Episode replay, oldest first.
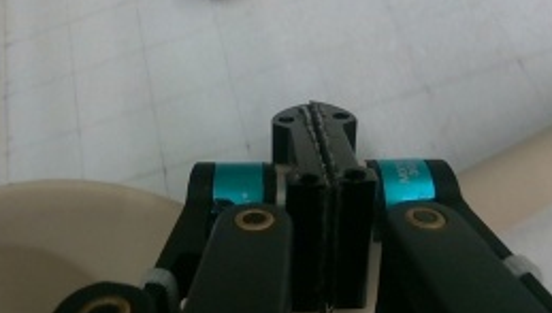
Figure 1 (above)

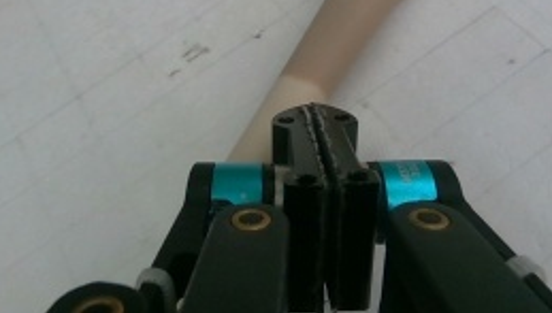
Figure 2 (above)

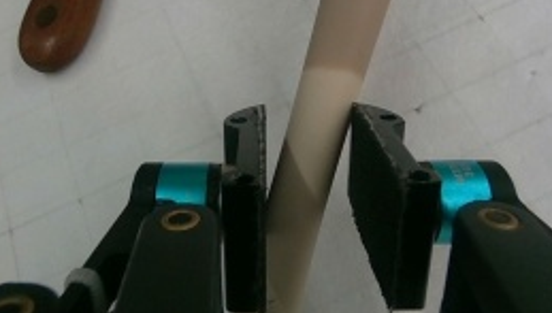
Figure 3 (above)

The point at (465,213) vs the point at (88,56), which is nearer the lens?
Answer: point at (465,213)
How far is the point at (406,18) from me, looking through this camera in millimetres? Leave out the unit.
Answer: 155
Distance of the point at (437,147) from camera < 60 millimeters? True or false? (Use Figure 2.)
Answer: False
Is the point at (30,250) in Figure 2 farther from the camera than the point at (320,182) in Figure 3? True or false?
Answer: True
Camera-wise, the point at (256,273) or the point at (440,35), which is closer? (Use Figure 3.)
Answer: point at (256,273)
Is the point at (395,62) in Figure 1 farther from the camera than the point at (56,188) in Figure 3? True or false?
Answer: False
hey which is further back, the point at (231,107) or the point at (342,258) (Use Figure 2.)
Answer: point at (231,107)
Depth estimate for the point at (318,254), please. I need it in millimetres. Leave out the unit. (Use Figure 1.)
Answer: 76
